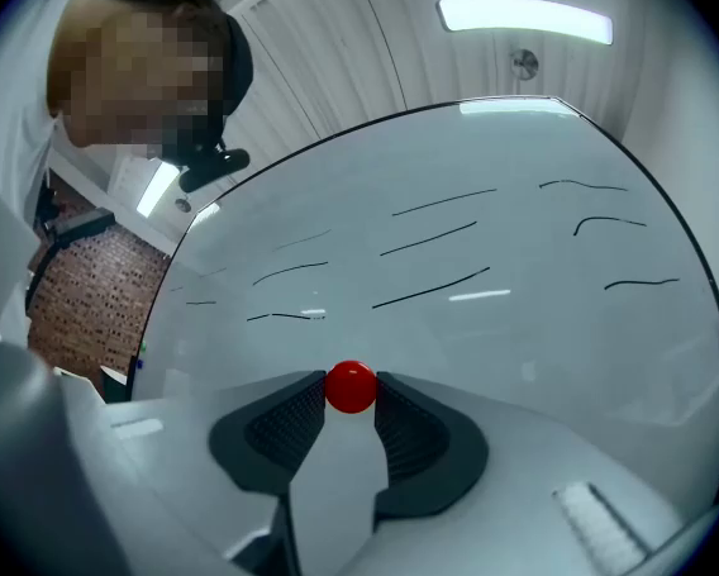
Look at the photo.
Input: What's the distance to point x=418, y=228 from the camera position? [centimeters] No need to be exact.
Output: Approximately 19 centimeters
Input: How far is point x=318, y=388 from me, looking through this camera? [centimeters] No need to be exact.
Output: Approximately 10 centimeters
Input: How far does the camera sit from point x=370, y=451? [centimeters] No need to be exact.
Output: Approximately 12 centimeters
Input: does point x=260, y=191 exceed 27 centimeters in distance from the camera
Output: Yes
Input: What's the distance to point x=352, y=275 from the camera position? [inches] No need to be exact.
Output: Approximately 8 inches
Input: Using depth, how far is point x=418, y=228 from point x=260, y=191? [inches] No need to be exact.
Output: Approximately 15 inches
